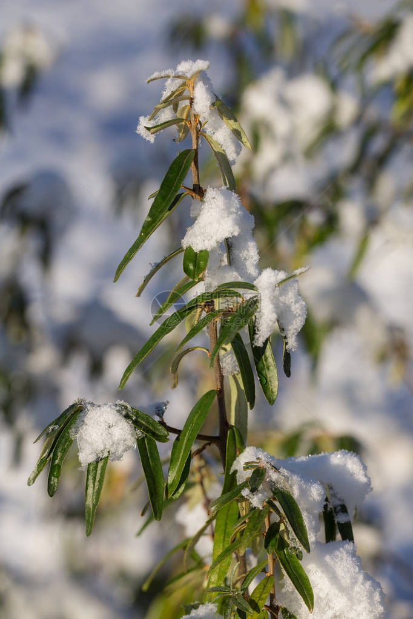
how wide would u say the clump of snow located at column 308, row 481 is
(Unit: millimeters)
44
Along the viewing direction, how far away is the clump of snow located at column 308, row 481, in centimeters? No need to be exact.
34
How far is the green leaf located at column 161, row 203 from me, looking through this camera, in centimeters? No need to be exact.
32
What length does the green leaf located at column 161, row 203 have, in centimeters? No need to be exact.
7
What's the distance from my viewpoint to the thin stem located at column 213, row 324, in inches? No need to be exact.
14
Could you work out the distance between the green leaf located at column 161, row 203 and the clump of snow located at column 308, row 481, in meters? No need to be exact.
0.15
